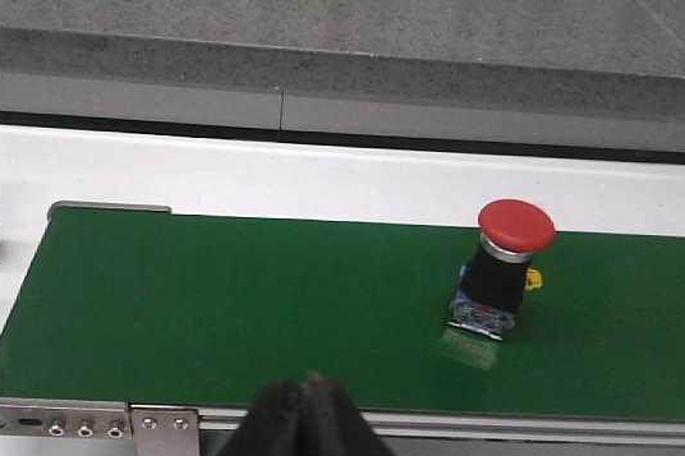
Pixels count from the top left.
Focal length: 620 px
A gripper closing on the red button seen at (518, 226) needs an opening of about 4 centimetres.
